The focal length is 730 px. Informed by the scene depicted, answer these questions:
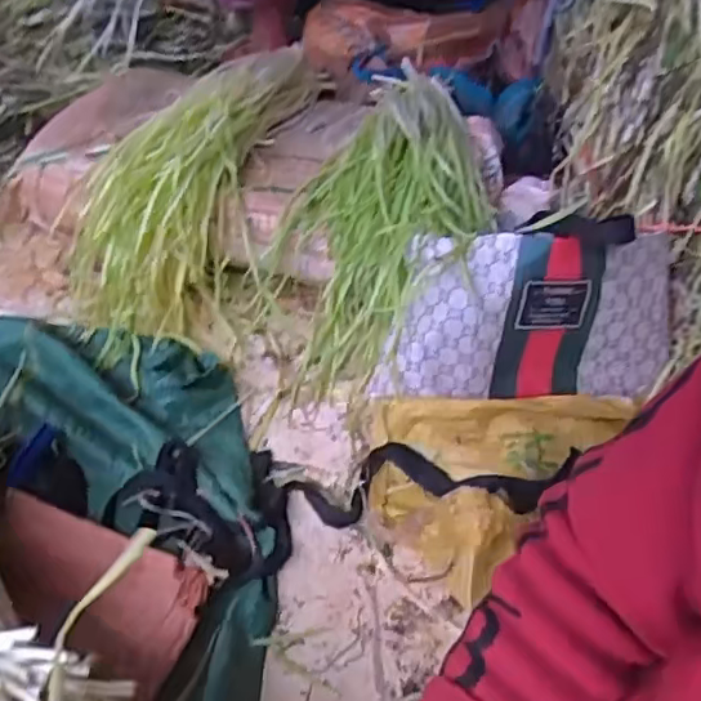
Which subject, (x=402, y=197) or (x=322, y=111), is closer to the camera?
(x=402, y=197)

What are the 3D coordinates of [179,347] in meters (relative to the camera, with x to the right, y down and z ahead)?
(-0.217, -0.004, 0.929)

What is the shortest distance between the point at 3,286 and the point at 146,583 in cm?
59.2

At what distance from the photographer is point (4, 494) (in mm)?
772

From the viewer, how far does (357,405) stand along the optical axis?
34.85 inches

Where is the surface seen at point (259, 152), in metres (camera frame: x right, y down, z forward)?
(-0.136, -0.295, 1.092)

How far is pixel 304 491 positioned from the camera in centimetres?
80.4

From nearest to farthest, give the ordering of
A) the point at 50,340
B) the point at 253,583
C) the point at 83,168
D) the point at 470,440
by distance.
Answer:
1. the point at 253,583
2. the point at 470,440
3. the point at 50,340
4. the point at 83,168

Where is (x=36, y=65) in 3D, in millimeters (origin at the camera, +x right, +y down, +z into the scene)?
(-672, -611, 1566)

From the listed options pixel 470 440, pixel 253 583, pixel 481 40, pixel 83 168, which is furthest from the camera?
pixel 481 40

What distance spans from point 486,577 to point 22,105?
48.18 inches

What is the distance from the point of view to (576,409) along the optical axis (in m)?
0.832

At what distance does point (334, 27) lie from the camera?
137.1 cm

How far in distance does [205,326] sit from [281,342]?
0.346 feet

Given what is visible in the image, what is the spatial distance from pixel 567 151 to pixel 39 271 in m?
0.794

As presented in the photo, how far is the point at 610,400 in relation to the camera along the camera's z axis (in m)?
0.839

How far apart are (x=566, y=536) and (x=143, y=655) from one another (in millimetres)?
428

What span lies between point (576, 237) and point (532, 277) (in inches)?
2.39

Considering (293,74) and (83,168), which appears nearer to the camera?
(83,168)

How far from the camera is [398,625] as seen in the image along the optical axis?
2.343 feet

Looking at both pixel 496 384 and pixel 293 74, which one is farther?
pixel 293 74

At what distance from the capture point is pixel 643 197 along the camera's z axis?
86.1 centimetres

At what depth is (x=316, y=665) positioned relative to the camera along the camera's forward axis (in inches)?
26.55
